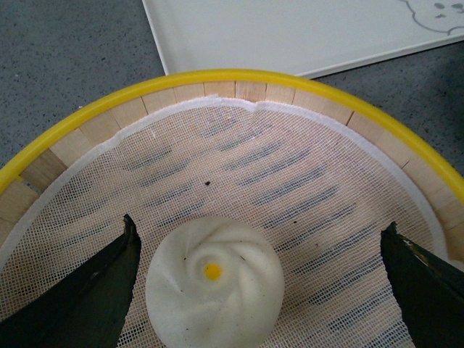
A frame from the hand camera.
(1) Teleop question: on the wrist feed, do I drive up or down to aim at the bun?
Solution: down
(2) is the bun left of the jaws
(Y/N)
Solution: Y
